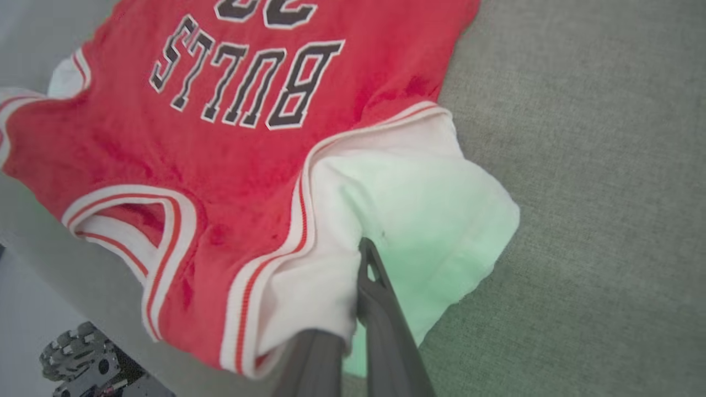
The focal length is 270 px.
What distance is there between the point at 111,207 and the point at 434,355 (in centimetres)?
23.8

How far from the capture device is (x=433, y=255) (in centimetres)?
11.2

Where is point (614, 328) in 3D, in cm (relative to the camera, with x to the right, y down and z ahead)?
(12.3, 6.0, 12.3)

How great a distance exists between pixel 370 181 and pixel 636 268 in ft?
0.441

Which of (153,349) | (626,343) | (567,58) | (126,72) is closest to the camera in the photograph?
(626,343)

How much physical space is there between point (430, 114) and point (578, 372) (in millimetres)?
141

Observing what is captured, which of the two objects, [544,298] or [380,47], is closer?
[544,298]

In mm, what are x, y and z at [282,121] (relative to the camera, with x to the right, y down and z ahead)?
(-46, -52, 178)

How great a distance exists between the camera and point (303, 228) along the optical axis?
102 mm

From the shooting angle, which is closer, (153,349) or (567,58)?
(567,58)

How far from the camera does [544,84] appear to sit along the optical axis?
149 mm

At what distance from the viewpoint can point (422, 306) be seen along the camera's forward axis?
12.0 cm

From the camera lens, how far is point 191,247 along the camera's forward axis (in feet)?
0.516

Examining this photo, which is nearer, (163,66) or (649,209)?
(649,209)

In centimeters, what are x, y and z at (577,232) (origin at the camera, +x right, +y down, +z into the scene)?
(11.2, 1.6, 13.2)

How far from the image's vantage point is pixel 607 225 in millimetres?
129

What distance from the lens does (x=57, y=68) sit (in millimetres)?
271

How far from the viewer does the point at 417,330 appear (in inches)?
4.89

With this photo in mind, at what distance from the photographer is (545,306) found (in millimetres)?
131

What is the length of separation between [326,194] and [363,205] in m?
0.015

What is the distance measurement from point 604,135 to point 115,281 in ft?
1.106

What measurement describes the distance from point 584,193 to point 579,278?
0.042 meters

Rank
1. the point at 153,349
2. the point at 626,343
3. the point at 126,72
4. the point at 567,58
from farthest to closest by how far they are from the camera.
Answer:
the point at 126,72 > the point at 153,349 > the point at 567,58 > the point at 626,343
